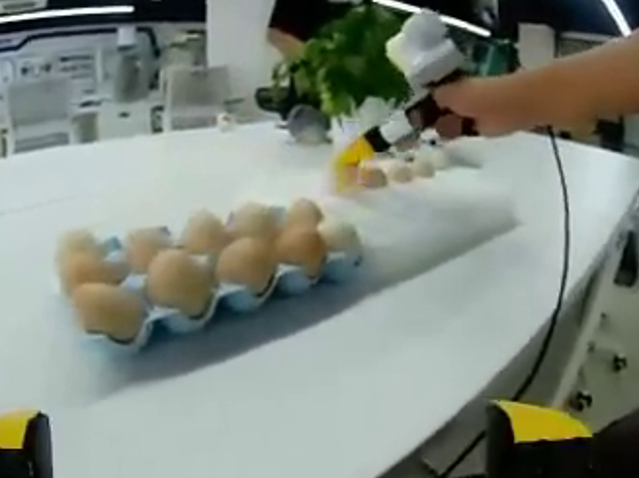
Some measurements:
If the two were slid sideways, each keeping its distance from the camera, until they overlapped in the picture, which of the brown egg at x=245, y=264 or the plant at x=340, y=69 would be on top?
A: the brown egg B: the plant
A: the brown egg
Would the brown egg at x=245, y=264 need a longer hook than the plant to pull it in to the camera?
A: yes B: no
B: no
